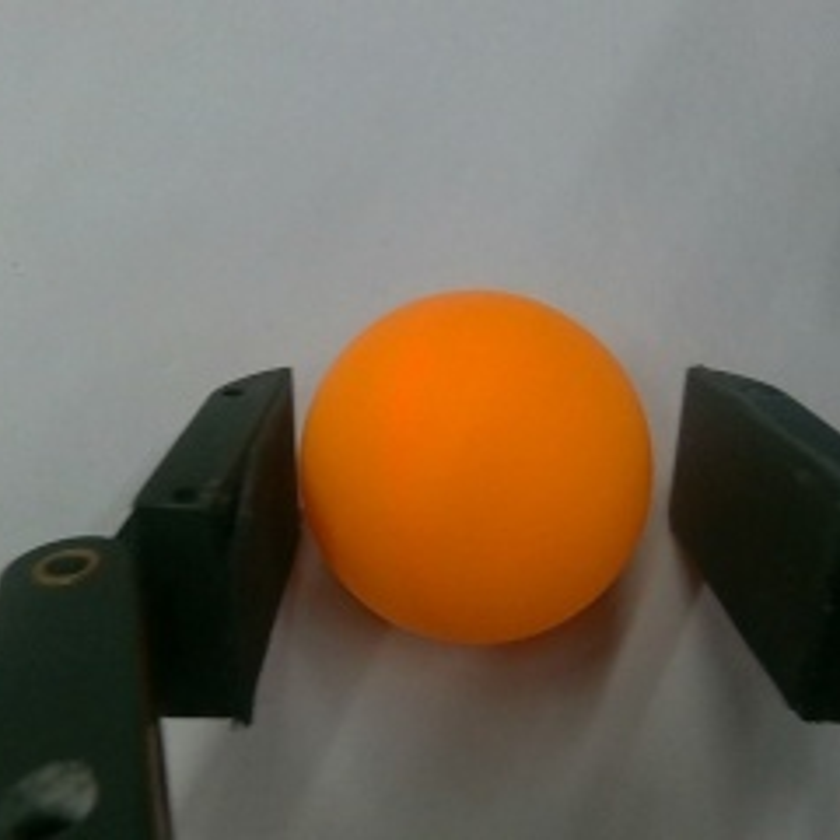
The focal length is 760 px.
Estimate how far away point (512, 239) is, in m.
0.131
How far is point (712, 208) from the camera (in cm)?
13.3
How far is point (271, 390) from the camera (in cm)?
8.8
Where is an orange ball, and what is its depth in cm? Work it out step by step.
Location: (474, 439)
Endpoints: (476, 292), (476, 642)
Span in the image = 642 - 292 = 350 px
Actual span ≈ 3.6 cm
Depth = focal length · actual span / span in the image = 760 · 3.6 / 350 = 7.8 cm
